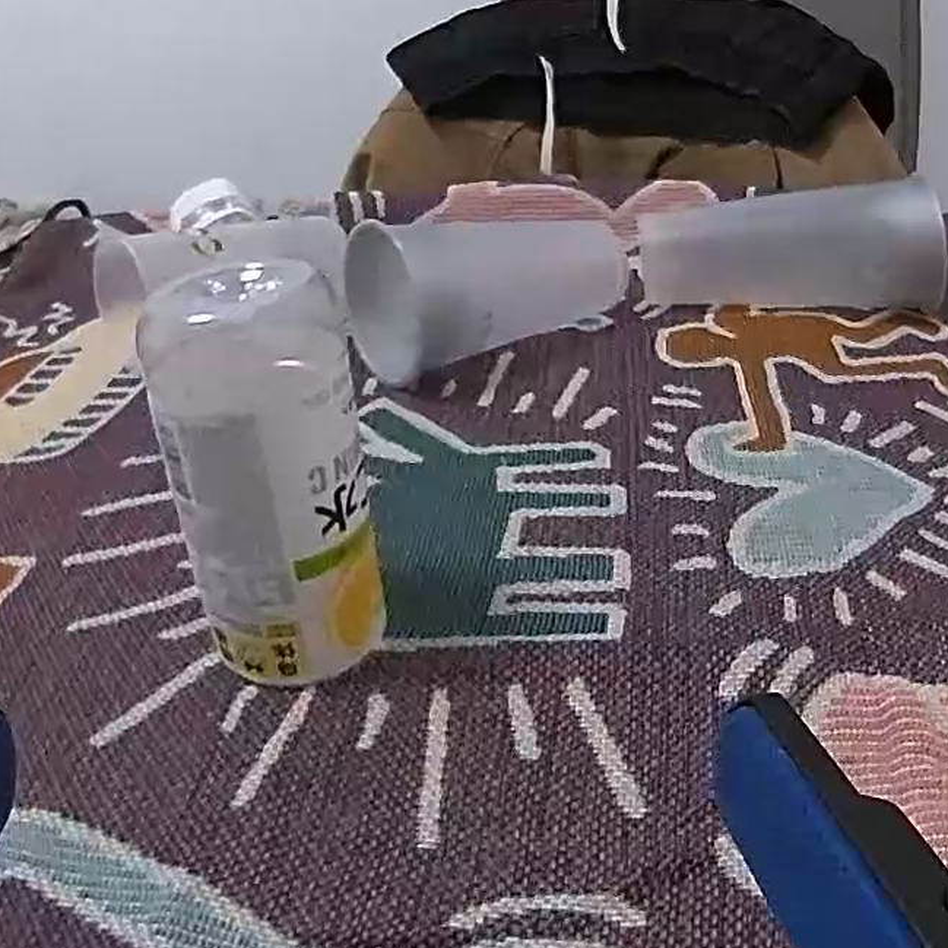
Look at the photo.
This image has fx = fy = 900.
- longest dimension the small bottle near (x=244, y=349)
(in cm) Tell me briefly.
- The longest visible dimension of the small bottle near (x=244, y=349) is 13.3 centimeters.
- Exceeds 11 centimeters in width: the small bottle near (x=244, y=349)?
- Nope.
- The small bottle near (x=244, y=349) and the patterned blanket near (x=456, y=877): distance, in cm? Tell me briefly.
- From the small bottle near (x=244, y=349) to the patterned blanket near (x=456, y=877) it is 15.4 centimeters.
- Can you tell how far the small bottle near (x=244, y=349) is from the camera, in cm? Tell me briefly.
- The distance from the camera to the small bottle near (x=244, y=349) is 24.3 centimeters.
